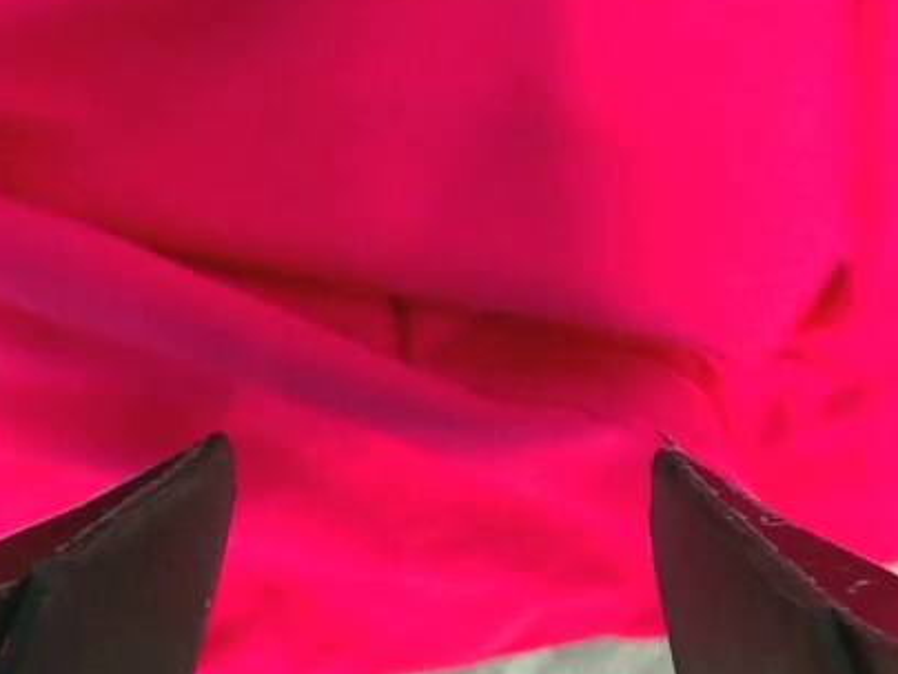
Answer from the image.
Input: Need depth of the red cloth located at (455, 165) from the camera. (Unit: metres) Number only.
Output: 0.153
Input: Where does the red cloth sit laterally compared with the fingertips? (Unit: metres)
Output: 0.002 right
